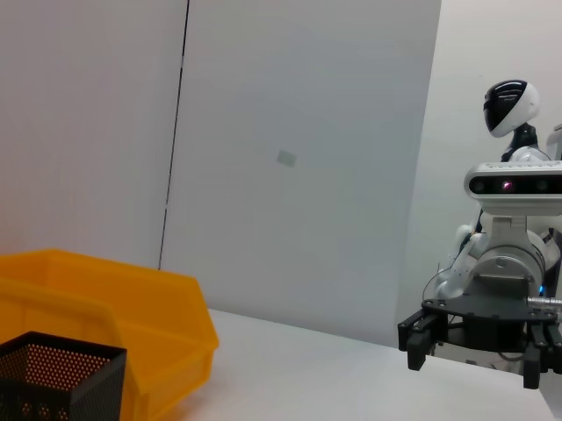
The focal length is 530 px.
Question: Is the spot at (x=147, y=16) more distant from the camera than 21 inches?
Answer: Yes.

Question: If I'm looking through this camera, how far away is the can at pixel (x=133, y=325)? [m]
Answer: 0.551 metres.

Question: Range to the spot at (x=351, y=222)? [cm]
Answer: 82.6 centimetres.

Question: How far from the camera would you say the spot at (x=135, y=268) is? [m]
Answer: 0.554 metres.

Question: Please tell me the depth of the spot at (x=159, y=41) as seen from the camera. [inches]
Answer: 31.9 inches.

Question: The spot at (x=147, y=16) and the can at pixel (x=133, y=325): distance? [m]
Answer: 0.455 metres.

